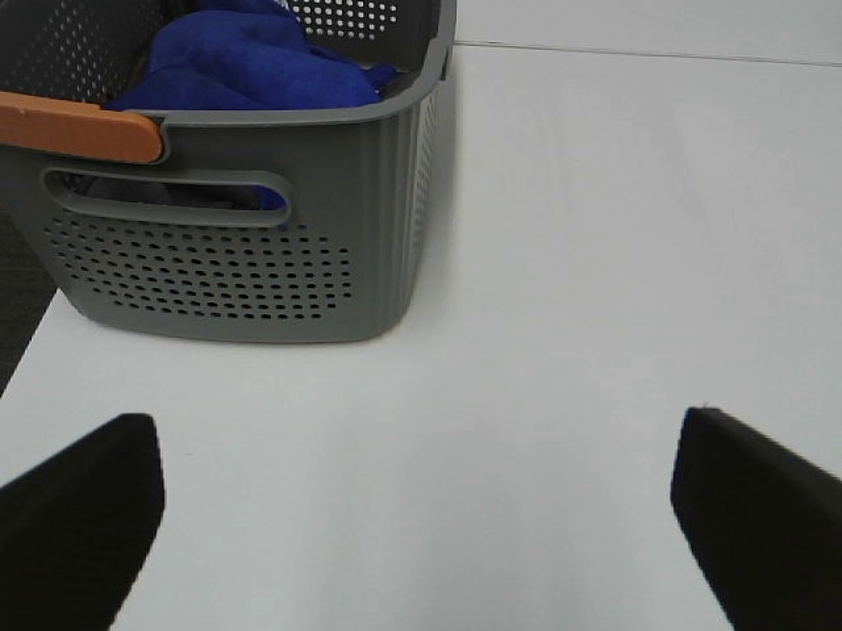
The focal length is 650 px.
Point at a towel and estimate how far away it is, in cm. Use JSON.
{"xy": [244, 63], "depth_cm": 47.1}
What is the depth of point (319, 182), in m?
0.312
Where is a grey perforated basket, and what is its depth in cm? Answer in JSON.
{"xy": [251, 263], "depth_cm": 36.3}
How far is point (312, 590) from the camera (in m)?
0.336
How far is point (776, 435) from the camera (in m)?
0.400
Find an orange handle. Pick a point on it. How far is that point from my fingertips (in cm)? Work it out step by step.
Where the fingertips would meet: pixel (418, 457), depth ≈ 12.1 cm
Orange handle: pixel (79, 129), depth ≈ 28.1 cm
Forward = object depth - fingertip depth = 28.1 - 12.1 = 16.0 cm
Right of the fingertips ≈ -14.5 cm
Down from the fingertips ≈ -9.9 cm
Distance = sqrt(forward^2 + right^2 + down^2) = sqrt(16.0^2 + (-14.5)^2 + (-9.9)^2) = 23.8 cm
